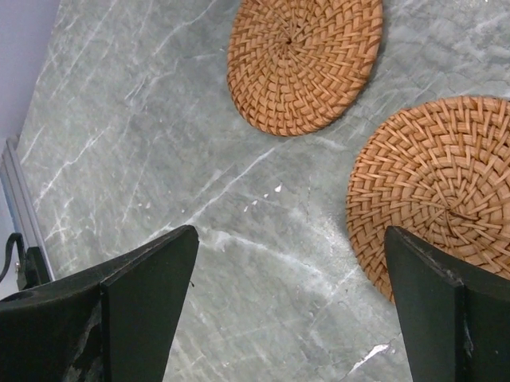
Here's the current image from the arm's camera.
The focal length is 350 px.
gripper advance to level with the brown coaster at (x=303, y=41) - 4.0 inches
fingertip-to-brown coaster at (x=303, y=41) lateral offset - 0.2 inches right
